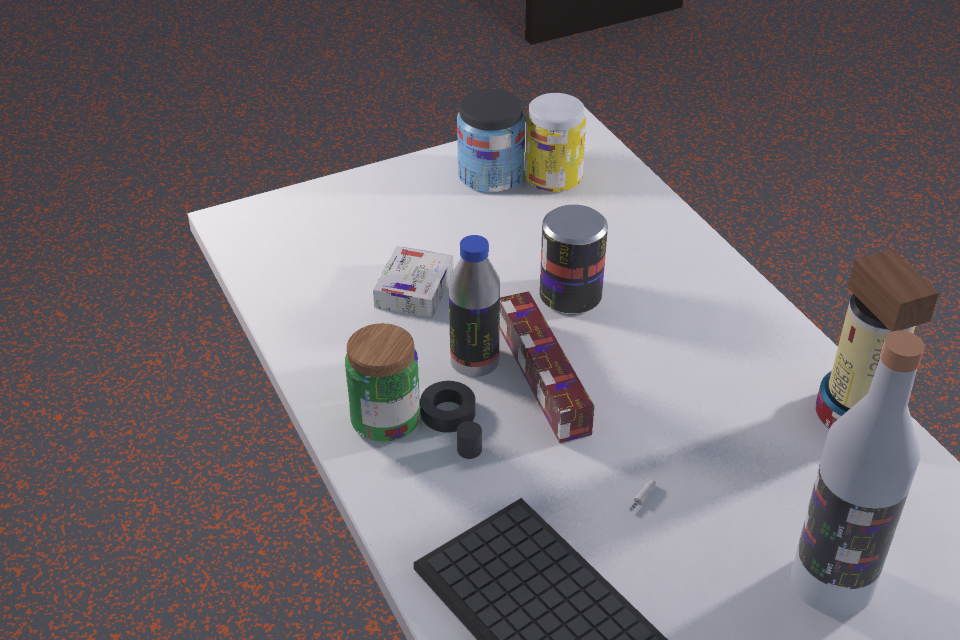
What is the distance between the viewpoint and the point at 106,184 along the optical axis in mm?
2803

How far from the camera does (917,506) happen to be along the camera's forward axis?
4.026 ft

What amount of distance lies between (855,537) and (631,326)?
438 mm

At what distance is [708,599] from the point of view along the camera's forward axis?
1144 millimetres

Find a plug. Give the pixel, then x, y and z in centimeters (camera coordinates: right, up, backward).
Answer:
[643, 494], at (16.2, -17.3, -122.8)

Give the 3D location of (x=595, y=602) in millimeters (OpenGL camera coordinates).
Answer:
(105, -256, -1124)

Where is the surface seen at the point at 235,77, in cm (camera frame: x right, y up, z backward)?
(-62.3, 61.8, -315.9)

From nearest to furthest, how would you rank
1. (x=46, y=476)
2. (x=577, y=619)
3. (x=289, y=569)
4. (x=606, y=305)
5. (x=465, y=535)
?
(x=577, y=619) < (x=465, y=535) < (x=606, y=305) < (x=289, y=569) < (x=46, y=476)

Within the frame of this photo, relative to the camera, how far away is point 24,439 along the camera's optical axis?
2209mm

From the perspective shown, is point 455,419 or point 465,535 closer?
point 465,535

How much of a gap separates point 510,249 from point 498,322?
0.22 meters

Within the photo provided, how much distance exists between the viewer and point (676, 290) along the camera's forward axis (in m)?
1.48

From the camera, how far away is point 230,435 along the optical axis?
7.270ft

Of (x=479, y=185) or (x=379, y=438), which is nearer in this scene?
(x=379, y=438)

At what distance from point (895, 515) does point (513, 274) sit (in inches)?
23.32

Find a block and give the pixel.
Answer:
(892, 290)

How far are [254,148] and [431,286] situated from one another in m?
1.59

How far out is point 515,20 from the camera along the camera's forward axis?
3387 millimetres

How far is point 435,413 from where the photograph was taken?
129.8cm
